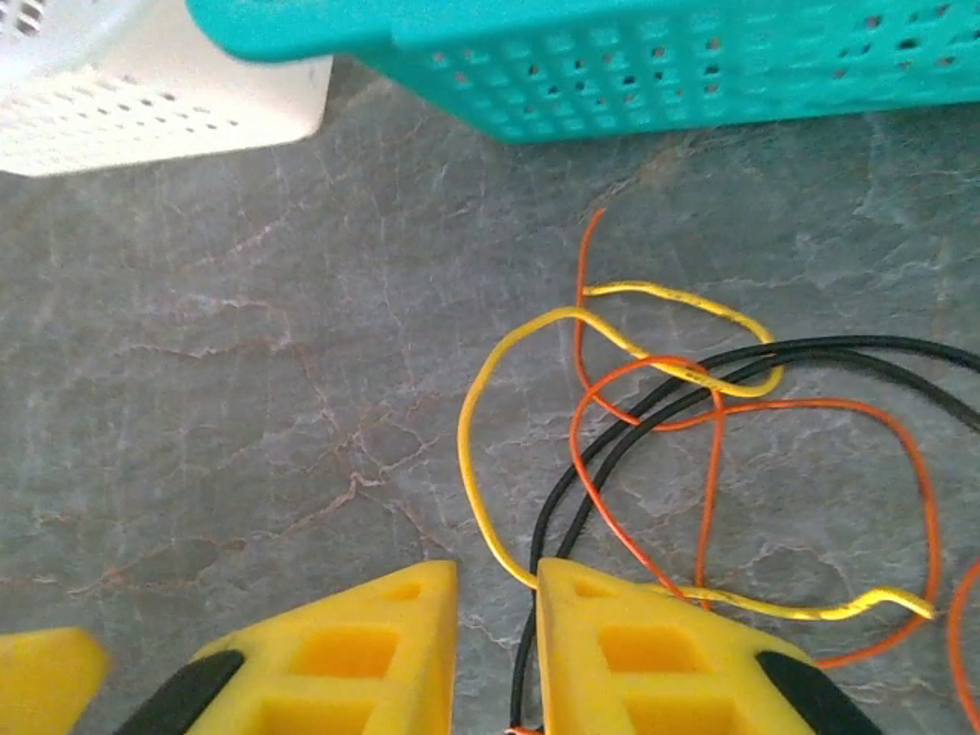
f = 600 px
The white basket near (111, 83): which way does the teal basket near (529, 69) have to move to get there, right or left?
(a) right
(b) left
b
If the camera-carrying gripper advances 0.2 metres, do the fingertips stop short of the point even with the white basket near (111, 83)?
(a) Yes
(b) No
b
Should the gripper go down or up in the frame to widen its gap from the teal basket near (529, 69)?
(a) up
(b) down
b
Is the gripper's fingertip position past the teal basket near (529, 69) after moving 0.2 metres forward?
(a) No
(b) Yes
b
